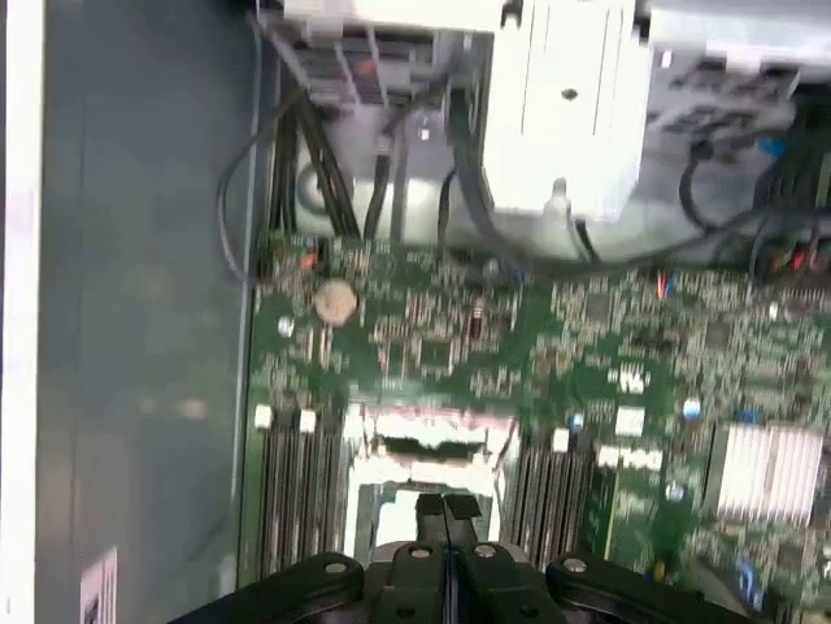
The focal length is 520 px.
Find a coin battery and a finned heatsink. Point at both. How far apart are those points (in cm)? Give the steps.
Coin battery: at (336, 302), depth ≈ 24.2 cm
Finned heatsink: at (766, 475), depth ≈ 24.4 cm
Difference across the image ≈ 22.1 cm
Depth difference = 24.4 − 24.2 = 0.2 cm
Straight-line distance = √(difference across the image² + depth difference²) = √(22.1² + 0.2²) = 22.1 cm
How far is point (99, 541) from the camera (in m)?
0.144
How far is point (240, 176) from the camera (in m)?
0.224
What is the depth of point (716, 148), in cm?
25.0
